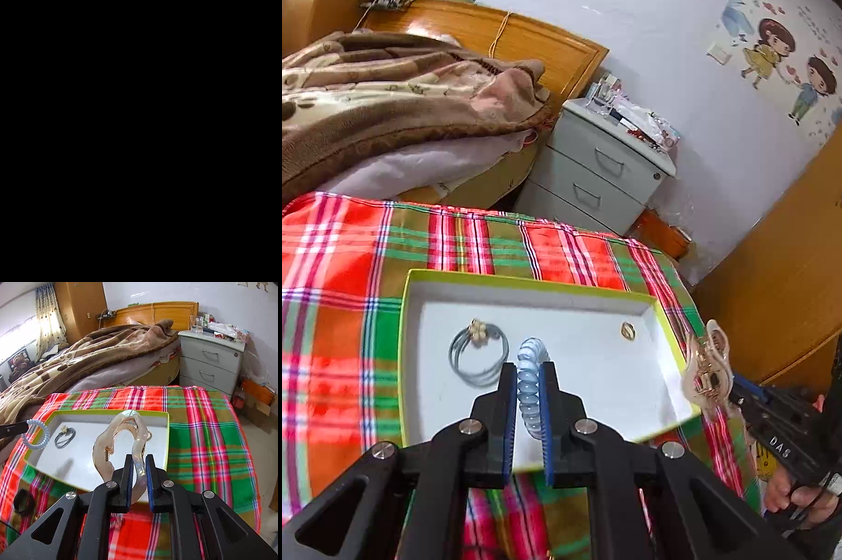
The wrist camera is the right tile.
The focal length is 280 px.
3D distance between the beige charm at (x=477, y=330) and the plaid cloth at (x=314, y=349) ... 0.131 meters
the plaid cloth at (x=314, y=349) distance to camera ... 0.141 meters
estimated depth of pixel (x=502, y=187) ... 0.800 meters
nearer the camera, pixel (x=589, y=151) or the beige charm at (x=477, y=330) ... The beige charm at (x=477, y=330)
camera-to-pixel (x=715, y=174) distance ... 1.137 meters
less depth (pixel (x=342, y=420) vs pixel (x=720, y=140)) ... Pixel (x=342, y=420)
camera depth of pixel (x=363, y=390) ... 0.148 meters
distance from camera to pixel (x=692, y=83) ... 0.942 meters
